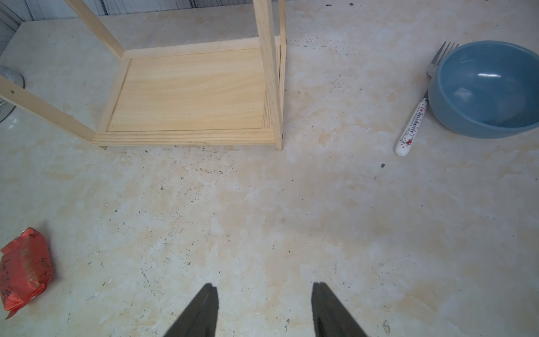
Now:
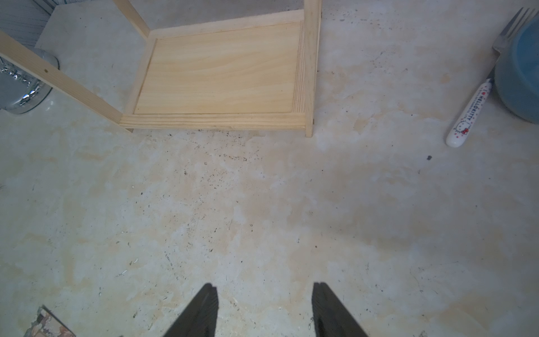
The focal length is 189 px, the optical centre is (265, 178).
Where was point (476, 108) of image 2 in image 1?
[416, 122]
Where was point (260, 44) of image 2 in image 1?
[233, 65]
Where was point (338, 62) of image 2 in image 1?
[303, 82]
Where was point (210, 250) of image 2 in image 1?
[188, 263]
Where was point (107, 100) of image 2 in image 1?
[78, 118]
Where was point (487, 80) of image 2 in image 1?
[423, 99]
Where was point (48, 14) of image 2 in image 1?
[13, 30]
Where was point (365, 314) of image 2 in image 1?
hidden
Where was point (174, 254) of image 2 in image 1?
[151, 270]
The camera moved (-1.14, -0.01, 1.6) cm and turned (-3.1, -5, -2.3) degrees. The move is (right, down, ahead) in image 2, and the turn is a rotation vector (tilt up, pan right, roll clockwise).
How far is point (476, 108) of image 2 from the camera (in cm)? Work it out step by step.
Same point in image 1: (416, 122)
Lens distortion: small
With the camera's turn undone = (416, 122) rotated by (3.1, 5, 2.3) degrees = (451, 113)
Shift in x = 451 - 476 = -25 px
Pixels from centre = 451 - 265 = 186 px
Depth = (focal length * move right - pixels from centre * move ahead) / shift = (189 * (-1.14) - 186 * 1.6) / (-25) = (-215.46 - 297.6) / (-25) = -513.06 / (-25) = 20.5 cm
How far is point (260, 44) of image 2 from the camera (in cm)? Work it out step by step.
Same point in image 1: (233, 65)
Lens distortion: small, but non-square pixels can throw off triangulation
Depth: about 27.8 cm
